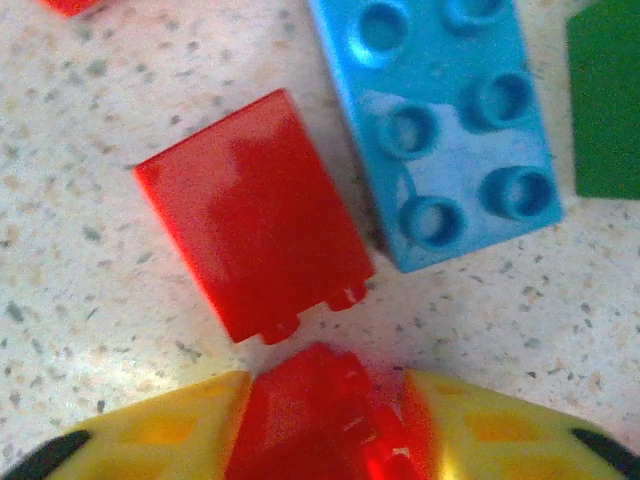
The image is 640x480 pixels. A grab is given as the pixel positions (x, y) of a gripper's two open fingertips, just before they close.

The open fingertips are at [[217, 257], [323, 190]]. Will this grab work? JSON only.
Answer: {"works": false, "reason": "too_narrow"}

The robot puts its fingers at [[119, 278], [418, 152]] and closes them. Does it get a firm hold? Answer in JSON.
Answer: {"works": true}

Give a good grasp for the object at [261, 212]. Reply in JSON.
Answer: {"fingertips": [[159, 281], [384, 164]]}

